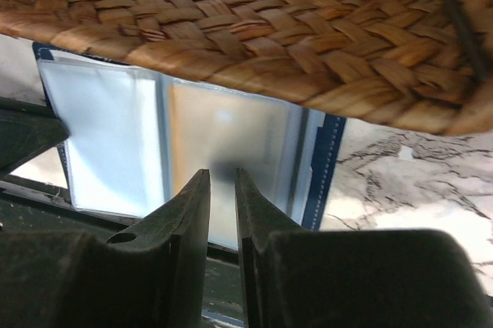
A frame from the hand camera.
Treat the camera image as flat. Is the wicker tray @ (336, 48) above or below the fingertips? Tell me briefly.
The wicker tray @ (336, 48) appears above the fingertips in the camera image.
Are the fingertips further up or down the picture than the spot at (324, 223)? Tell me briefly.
The fingertips are further up in the picture.
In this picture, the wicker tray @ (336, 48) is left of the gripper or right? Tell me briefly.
To grasp the wicker tray @ (336, 48), the jaws have to slide right.
